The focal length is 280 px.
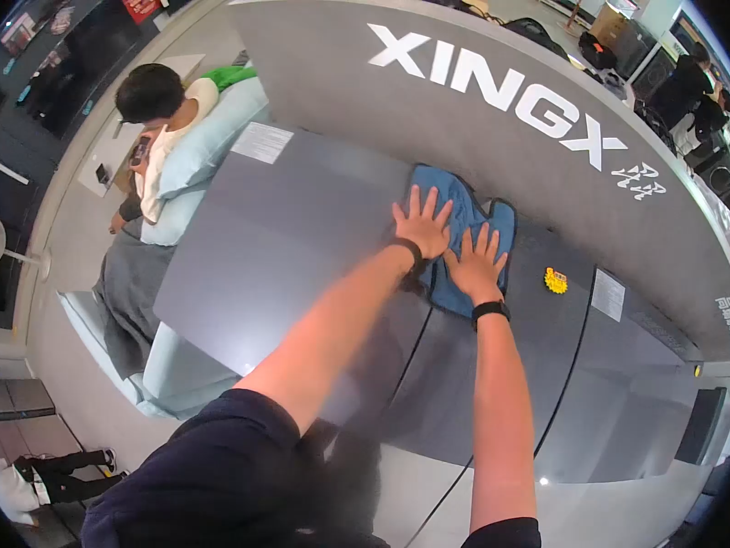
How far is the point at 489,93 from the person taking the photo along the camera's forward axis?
362 millimetres

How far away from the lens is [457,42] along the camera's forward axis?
0.29m

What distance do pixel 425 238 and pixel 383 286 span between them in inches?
7.36

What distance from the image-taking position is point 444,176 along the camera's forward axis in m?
0.54

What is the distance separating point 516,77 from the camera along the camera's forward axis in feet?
0.98

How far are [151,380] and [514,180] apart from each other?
1165mm

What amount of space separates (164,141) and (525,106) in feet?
3.37

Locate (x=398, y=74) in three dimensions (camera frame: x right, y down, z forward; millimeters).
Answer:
(65, -357, 408)

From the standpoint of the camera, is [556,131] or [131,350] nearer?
[556,131]

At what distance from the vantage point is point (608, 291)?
48.9cm

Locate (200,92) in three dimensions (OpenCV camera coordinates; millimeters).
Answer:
(-556, -622, 687)

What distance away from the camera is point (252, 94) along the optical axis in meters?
0.75

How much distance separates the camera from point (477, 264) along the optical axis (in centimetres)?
49.2

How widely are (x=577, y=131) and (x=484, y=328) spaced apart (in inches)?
14.54

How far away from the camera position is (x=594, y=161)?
0.35m

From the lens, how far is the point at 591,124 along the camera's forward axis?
0.948 ft

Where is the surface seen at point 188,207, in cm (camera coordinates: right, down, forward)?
(-59.6, -22.4, 79.7)

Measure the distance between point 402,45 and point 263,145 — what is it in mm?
384

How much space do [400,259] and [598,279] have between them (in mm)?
530
